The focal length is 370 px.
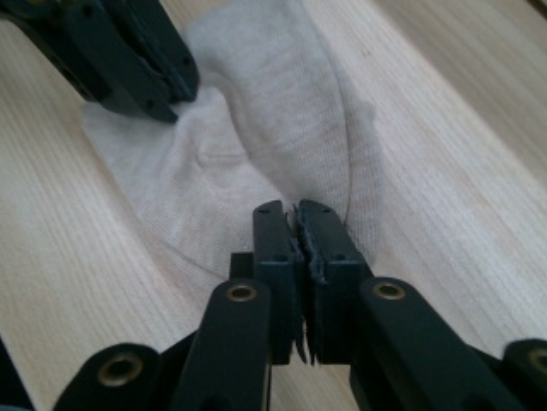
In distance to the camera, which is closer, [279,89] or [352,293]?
[352,293]

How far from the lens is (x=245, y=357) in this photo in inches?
1.90

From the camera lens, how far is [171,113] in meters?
0.101

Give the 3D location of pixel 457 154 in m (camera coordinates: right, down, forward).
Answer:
(0.063, -0.017, 0.129)

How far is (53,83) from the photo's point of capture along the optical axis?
137mm

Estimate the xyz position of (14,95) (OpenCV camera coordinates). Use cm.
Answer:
(-9.8, -4.2, 13.6)

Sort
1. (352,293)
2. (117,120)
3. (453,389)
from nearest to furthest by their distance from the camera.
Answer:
(453,389) < (352,293) < (117,120)

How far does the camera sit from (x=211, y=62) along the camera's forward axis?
110 mm

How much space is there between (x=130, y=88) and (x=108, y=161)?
0.024 meters

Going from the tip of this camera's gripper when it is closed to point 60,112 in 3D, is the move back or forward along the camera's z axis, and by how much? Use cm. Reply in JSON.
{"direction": "forward", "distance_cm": 2.1}

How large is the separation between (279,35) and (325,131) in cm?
2.7

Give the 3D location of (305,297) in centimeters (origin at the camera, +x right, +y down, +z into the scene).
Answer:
(0.6, 1.8, 7.2)

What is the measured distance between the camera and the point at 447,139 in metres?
0.131

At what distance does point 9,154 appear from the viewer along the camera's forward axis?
0.429 ft

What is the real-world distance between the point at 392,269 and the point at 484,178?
4.5cm

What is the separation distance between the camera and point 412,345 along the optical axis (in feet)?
0.166

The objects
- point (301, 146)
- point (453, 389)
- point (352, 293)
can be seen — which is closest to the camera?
point (453, 389)

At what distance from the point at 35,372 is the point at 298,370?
0.274 ft

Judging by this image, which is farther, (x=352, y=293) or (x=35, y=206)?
(x=35, y=206)

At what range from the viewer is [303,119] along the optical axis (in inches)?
3.58

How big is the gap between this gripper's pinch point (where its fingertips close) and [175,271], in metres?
0.041

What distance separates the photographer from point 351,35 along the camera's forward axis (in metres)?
0.140

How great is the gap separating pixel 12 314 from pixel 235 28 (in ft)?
0.374

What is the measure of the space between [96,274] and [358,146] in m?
0.093

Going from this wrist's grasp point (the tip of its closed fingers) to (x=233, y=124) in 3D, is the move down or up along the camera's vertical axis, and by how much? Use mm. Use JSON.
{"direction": "up", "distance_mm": 29}

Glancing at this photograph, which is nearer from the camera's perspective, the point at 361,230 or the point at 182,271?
the point at 361,230

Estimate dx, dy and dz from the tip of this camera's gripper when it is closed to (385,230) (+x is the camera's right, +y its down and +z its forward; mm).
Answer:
(32, 2, 11)
